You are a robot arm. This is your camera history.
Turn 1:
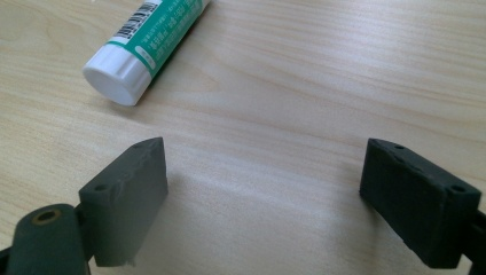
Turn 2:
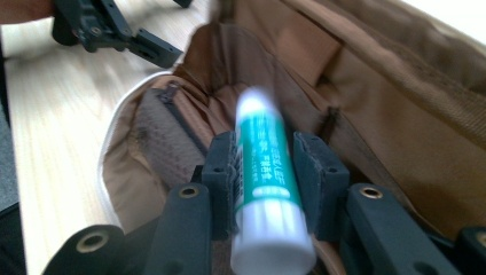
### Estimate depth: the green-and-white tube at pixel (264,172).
9.3 cm

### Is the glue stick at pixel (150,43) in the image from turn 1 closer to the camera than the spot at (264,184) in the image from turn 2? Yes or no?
no

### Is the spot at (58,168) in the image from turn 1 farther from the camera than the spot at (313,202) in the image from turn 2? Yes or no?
yes

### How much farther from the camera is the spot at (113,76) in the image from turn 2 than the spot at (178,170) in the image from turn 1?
13.0 cm

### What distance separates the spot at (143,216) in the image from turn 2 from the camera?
16.4 cm

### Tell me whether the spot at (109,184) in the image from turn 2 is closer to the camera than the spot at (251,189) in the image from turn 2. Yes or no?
no

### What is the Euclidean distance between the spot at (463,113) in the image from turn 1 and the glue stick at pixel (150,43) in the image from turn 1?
15.8 cm

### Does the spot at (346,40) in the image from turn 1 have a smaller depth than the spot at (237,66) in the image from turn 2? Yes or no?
yes

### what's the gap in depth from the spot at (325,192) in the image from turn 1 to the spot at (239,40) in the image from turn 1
4.3 cm

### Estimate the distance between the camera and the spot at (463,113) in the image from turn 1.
12.4 cm

